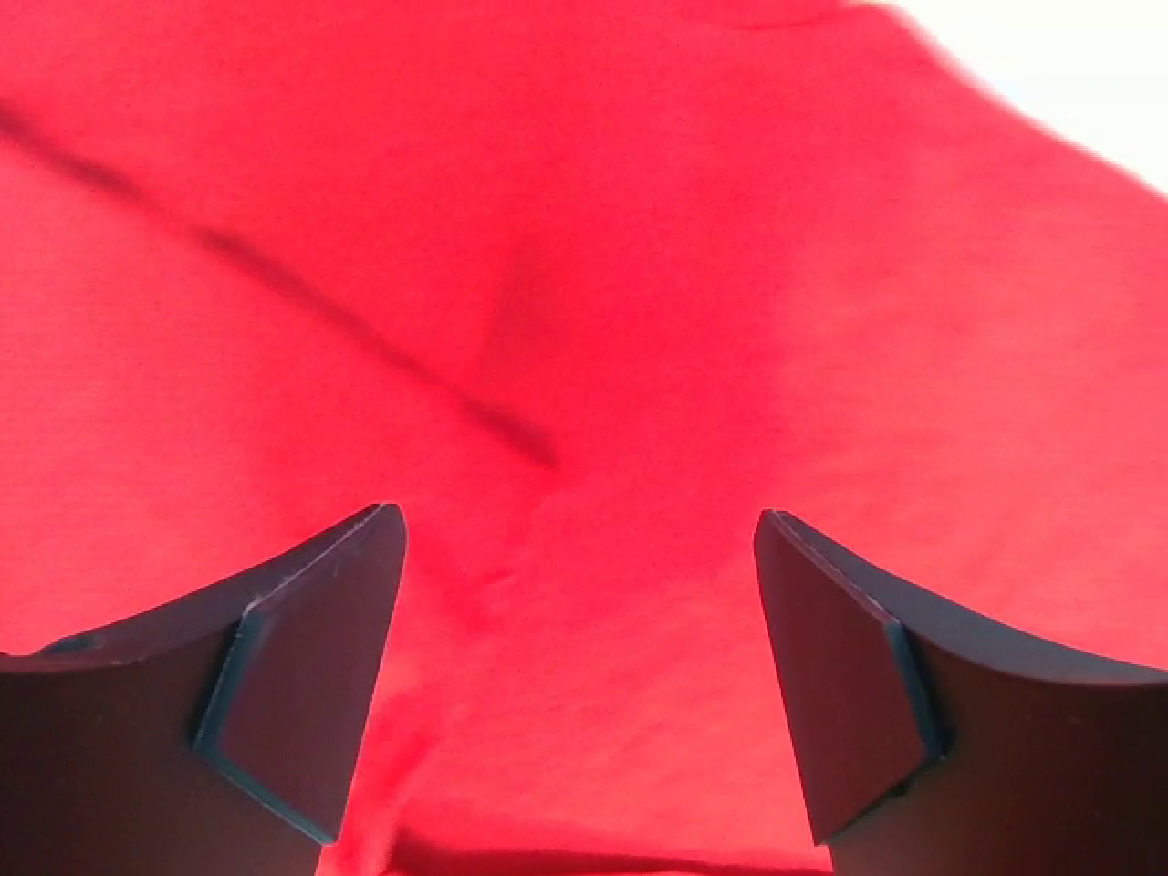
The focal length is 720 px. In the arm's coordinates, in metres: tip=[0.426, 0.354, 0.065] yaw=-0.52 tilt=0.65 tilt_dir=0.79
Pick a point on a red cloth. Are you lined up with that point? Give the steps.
Red cloth: pixel (597, 281)
Spot straight below the gripper: (546, 466)
Gap right in the image: about 0.013 m
Gap up in the image: about 0.048 m
Image right, in the arm's axes = (cos(yaw), sin(yaw)) = (cos(-0.52), sin(-0.52)) = (0.868, -0.497)
Image up, in the arm's axes = (-sin(yaw), cos(yaw)) = (0.497, 0.868)
Move = gap right * image right + gap up * image up = 0.013 * (0.868, -0.497) + 0.048 * (0.497, 0.868) = (0.035, 0.035) m
Goal = tip + move = (0.426, 0.354) + (0.035, 0.035) = (0.461, 0.389) m
Length of the move = sqrt(0.035^2 + 0.035^2) = 0.049 m
Lined up (within 0.02 m)? 0.049 >= 0.02, so no
